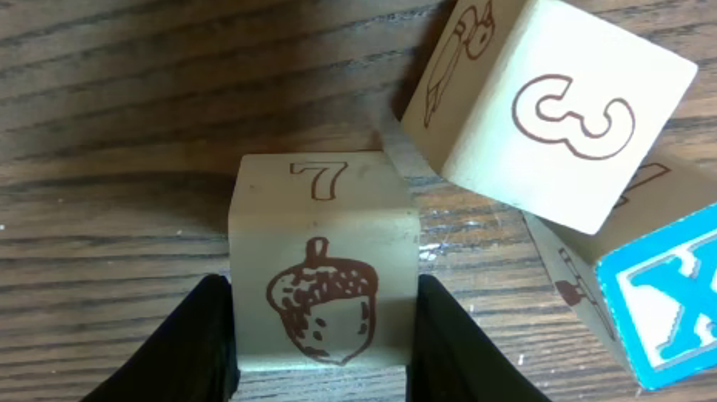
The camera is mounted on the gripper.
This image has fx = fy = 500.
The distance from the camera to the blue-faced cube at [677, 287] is 8.3 centimetres.
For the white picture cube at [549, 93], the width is 3.8 centimetres.
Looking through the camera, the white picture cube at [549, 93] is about 7.3 centimetres away.
